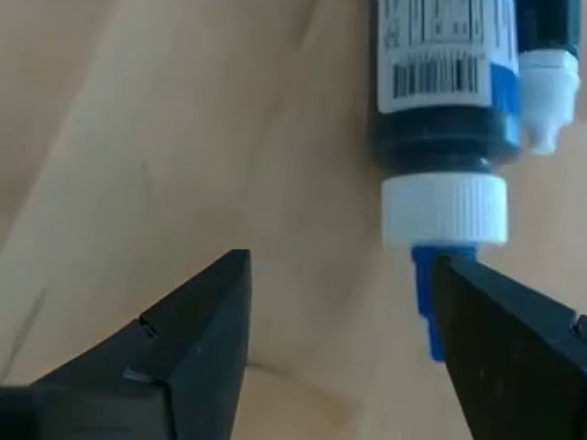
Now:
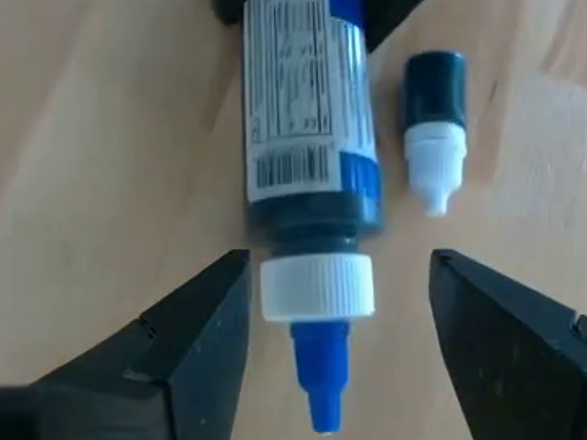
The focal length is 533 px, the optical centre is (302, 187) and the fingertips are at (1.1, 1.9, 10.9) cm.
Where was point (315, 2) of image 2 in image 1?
out of view
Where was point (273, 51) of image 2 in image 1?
out of view
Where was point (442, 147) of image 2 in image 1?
[554, 77]
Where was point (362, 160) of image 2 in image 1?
[509, 74]
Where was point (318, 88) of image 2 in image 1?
out of view
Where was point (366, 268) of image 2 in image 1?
[499, 190]
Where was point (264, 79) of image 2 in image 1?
out of view
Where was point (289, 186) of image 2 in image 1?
[432, 96]
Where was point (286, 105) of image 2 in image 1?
[432, 7]
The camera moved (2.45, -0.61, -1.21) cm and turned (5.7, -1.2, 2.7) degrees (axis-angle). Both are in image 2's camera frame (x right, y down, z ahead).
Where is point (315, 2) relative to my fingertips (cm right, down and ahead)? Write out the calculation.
In image 1: out of view, so can't triangulate
Depth ≈ 13.1 cm
Right of the camera = (x − centre x) × depth ÷ focal length = (315 − 302) × 13.1 ÷ 533 = 0.3 cm
Down from the camera = (y − centre y) × depth ÷ focal length = (2 − 187) × 13.1 ÷ 533 = -4.5 cm
From the fingertips = (right, down, depth) − fingertips = (0.3, -4.5, 13.1) − (1.1, 1.9, 10.9) = (-0.8, -6.4, 2.2) cm
If I closed now, would that point be between the fingertips? no
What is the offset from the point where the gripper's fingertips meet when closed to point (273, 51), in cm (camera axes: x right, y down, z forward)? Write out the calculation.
In image 1: out of view, so can't triangulate
Depth ≈ 13.0 cm
Right of the camera = (x − centre x) × depth ÷ focal length = (273 − 302) × 13.0 ÷ 533 = -0.7 cm
Down from the camera = (y − centre y) × depth ÷ focal length = (51 − 187) × 13.0 ÷ 533 = -3.3 cm
From the fingertips = (right, down, depth) − fingertips = (-0.7, -3.3, 13.0) − (1.1, 1.9, 10.9) = (-1.8, -5.2, 2.1) cm
If I closed now, would that point be between the fingertips? no
